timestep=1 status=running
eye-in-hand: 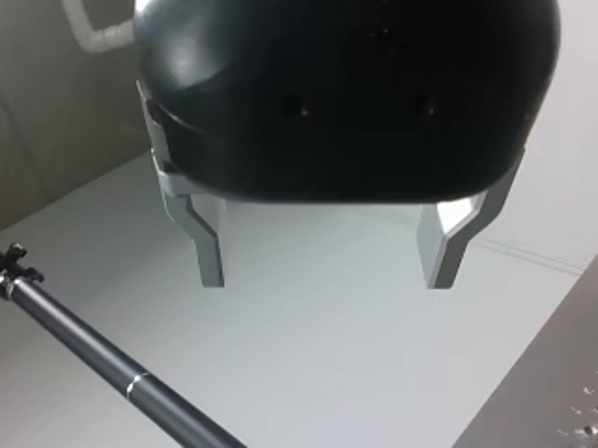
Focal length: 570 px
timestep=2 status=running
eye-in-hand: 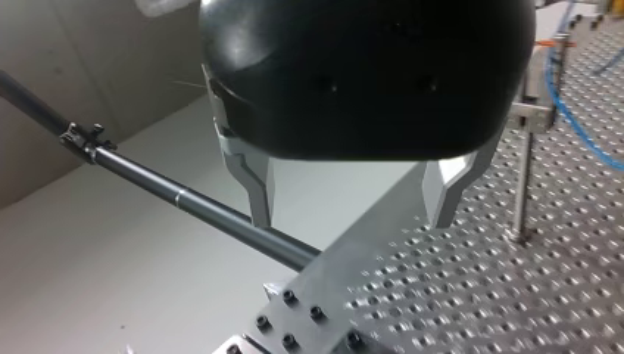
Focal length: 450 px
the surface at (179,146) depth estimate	2.25m
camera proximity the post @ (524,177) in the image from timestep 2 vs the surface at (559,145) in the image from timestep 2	the post @ (524,177) in the image from timestep 2
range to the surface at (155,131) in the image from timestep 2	2.46m
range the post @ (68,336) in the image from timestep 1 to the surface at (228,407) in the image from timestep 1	0.82m
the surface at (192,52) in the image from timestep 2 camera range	2.60m
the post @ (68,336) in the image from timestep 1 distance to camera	0.57m
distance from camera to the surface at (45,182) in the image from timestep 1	2.32m
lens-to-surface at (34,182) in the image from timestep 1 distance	2.29m
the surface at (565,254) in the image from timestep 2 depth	0.35m
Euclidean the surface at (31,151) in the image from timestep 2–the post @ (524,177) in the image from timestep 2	2.38m
